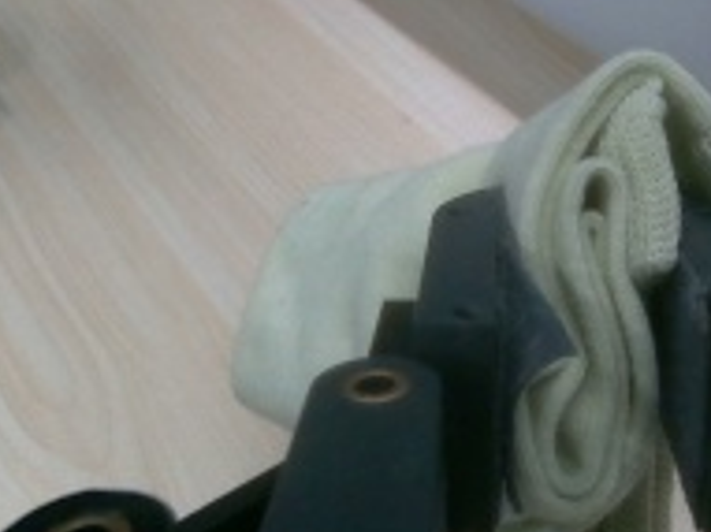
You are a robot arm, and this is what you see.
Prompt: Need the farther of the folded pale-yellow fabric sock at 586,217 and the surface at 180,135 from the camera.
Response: The surface at 180,135.

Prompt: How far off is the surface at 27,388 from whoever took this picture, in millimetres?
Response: 255 mm.

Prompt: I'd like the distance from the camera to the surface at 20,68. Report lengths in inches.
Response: 12.6 in.

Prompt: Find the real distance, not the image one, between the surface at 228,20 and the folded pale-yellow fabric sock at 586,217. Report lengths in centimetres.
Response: 23.9 cm.

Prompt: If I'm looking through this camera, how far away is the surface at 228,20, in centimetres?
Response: 29.8 cm.

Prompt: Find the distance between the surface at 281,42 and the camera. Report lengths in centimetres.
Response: 28.5 cm.

